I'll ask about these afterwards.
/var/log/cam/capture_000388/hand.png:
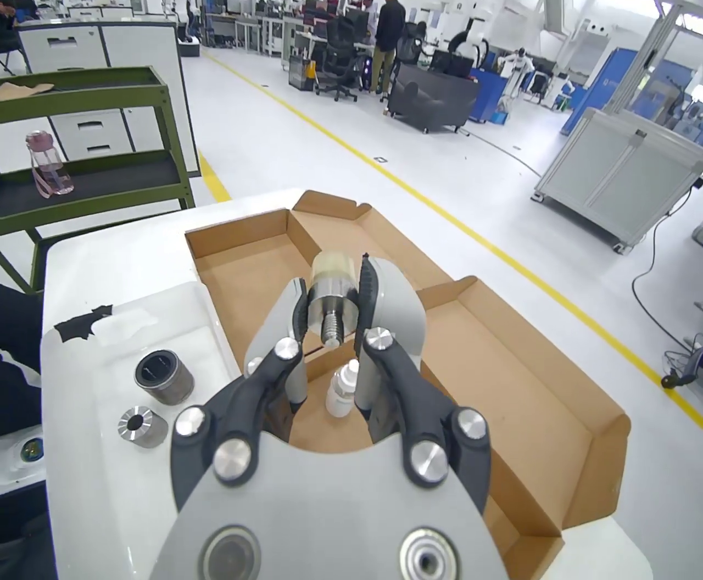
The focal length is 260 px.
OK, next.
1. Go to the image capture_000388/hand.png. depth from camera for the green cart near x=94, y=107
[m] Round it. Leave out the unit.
0.65
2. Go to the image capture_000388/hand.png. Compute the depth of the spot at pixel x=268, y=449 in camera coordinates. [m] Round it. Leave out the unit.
0.06
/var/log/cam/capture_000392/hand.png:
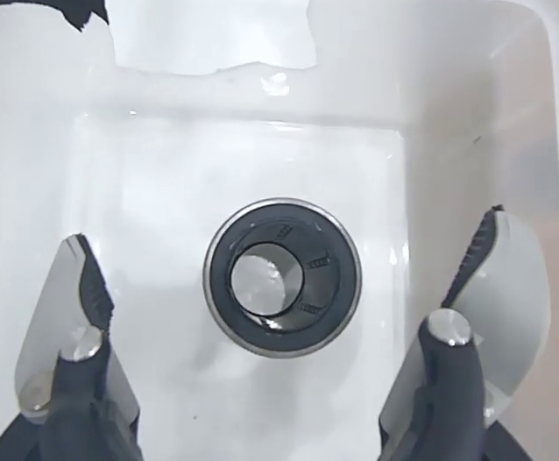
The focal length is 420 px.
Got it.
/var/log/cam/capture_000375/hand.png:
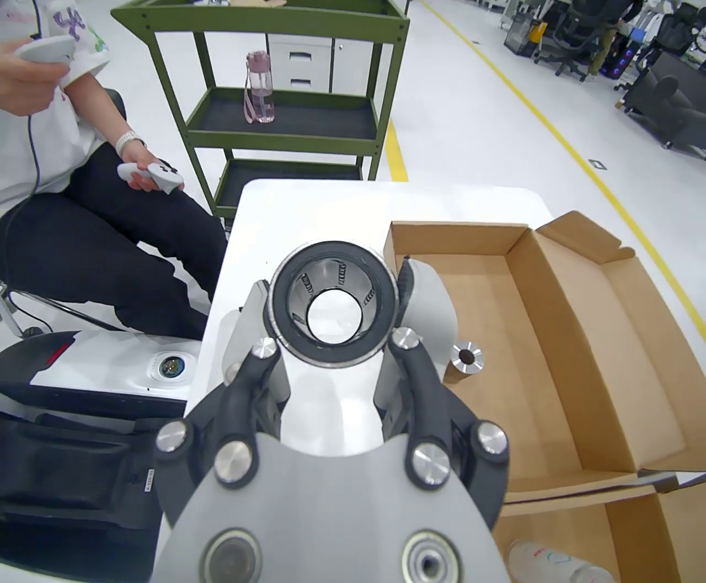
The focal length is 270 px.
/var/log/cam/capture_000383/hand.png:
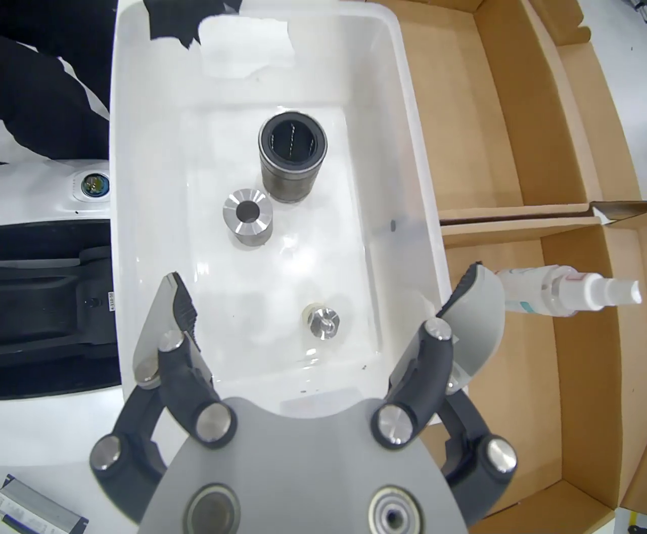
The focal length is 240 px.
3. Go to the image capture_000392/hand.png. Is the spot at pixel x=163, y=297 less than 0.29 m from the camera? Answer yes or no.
yes
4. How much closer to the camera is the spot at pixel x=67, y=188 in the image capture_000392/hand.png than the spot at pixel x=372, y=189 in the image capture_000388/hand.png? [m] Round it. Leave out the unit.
1.70
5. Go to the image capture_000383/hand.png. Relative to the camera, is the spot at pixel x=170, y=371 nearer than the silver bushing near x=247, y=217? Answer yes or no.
yes
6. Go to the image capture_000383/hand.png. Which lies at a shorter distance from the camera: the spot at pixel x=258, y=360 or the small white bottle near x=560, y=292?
small white bottle near x=560, y=292
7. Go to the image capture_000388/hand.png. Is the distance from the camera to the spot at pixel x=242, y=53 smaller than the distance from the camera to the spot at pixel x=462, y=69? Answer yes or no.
no
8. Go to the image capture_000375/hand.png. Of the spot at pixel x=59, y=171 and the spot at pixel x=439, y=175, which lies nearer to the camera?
spot at pixel x=59, y=171
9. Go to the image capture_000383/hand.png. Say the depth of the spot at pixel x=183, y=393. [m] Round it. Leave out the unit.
0.07
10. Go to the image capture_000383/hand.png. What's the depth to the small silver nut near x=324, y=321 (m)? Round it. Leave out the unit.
0.19
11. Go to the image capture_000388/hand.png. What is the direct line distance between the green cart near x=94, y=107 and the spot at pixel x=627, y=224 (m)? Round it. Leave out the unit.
2.93
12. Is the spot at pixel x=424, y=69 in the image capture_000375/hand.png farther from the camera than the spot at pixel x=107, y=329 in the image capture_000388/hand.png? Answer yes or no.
yes
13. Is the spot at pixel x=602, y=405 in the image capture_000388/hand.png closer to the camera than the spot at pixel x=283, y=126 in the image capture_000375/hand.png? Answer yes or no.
yes
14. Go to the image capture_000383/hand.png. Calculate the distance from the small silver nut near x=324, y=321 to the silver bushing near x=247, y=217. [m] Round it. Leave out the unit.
0.10
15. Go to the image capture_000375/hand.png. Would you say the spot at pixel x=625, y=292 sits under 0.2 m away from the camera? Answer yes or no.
no
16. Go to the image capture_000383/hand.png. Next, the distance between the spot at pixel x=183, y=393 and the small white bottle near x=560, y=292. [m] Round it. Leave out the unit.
0.24
